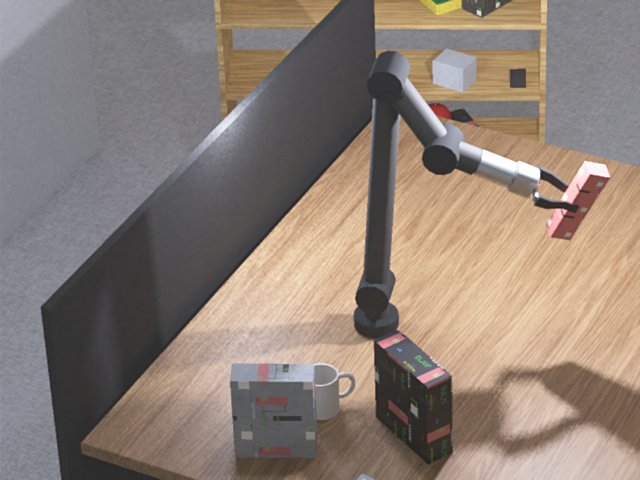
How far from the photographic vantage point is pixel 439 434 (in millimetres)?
5157

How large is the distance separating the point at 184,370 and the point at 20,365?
113.1cm

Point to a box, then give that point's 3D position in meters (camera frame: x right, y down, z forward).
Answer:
(274, 410), at (-0.087, 0.327, 5.145)

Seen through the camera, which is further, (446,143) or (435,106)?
(435,106)

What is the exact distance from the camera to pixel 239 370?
5.135m

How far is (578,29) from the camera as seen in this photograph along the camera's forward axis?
766.0 centimetres

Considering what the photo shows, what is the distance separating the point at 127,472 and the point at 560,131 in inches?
83.47

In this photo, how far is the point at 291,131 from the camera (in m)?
5.873

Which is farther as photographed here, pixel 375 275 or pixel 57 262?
pixel 57 262

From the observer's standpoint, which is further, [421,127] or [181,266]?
[181,266]

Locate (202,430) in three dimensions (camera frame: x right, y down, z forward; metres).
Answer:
(-0.232, 0.376, 5.290)

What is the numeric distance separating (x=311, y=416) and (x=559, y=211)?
25.16 inches

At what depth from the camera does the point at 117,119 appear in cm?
736.0

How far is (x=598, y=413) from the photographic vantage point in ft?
17.356

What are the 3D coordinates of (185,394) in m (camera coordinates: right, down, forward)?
(-0.270, 0.310, 5.384)

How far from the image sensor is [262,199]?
582.6 cm

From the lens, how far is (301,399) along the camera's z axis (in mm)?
5126

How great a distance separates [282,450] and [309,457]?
55 millimetres
